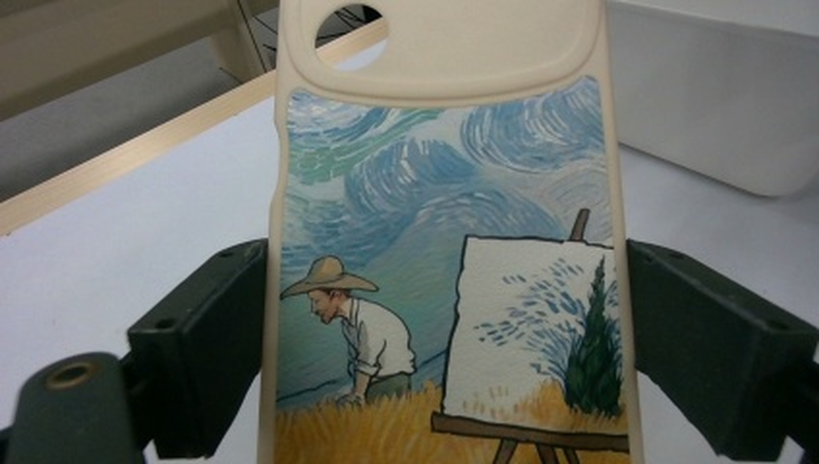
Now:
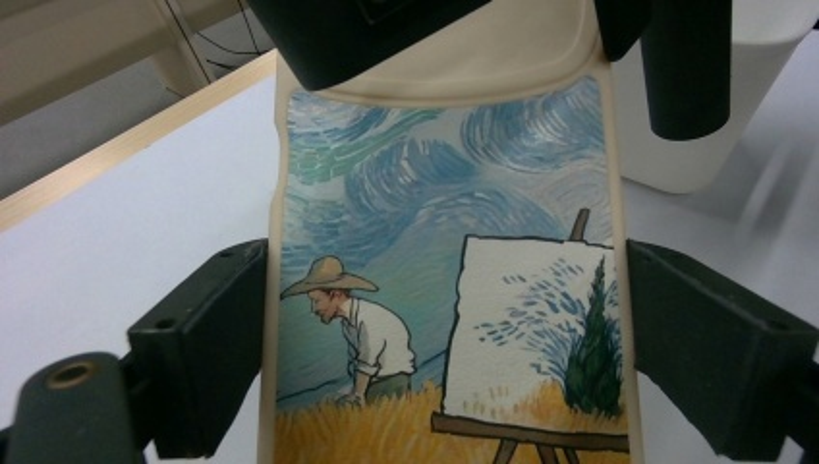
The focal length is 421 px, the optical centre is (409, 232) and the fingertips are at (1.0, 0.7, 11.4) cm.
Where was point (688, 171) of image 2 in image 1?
[779, 171]
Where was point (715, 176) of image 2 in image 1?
[808, 179]
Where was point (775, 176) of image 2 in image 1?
out of view
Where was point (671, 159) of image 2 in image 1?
[754, 157]
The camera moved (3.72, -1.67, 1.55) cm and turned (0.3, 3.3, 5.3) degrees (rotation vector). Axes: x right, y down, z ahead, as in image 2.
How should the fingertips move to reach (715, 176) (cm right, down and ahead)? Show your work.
In image 1: (808, 179)
Lens distortion: small
Without the rotation = (808, 179) rotated by (-0.3, -3.3, -5.3) degrees = (758, 150)
Parallax in x = 758 - 715 = 43 px
Pixels from centre = 758 - 409 = 349 px
Depth = (focal length * move right - pixels from centre * move ahead) / parallax = (421 * 3.72 - 349 * 1.55) / 43 = (1566.12 - 540.95) / 43 = 1025.17 / 43 = 23.8 cm
Right of the camera ≈ 17.6 cm
Down from the camera ≈ -3.2 cm
From the fingertips = (right, down, depth) - fingertips = (17.6, -3.2, 23.8) - (1.0, 0.7, 11.4) = (16.6, -3.9, 12.4) cm
Between the fingers? no
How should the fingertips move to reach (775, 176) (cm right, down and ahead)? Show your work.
In image 1: out of view, so can't triangulate
Depth ≈ 25.1 cm
Right of the camera ≈ 22.1 cm
Down from the camera ≈ -3.4 cm
From the fingertips = (right, down, depth) - fingertips = (22.1, -3.4, 25.1) - (1.0, 0.7, 11.4) = (21.1, -4.1, 13.7) cm
Between the fingers? no
